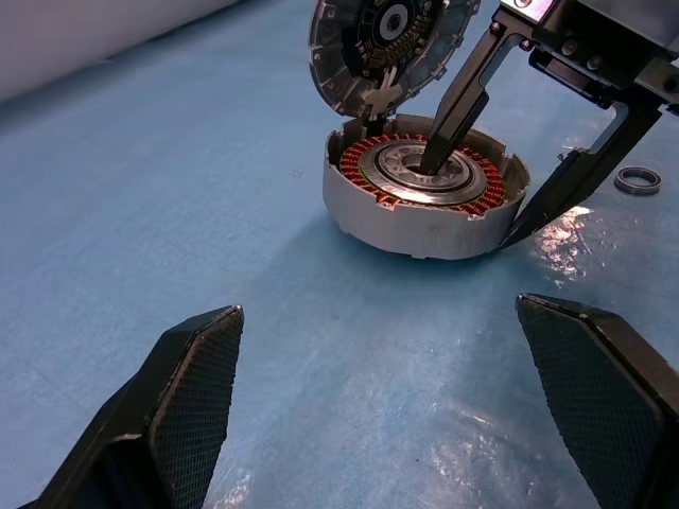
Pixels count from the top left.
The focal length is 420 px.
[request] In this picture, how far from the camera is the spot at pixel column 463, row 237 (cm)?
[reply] About 19.4 cm
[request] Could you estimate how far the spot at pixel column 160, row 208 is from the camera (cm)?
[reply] About 26.6 cm
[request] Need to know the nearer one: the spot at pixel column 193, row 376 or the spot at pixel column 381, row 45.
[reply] The spot at pixel column 193, row 376
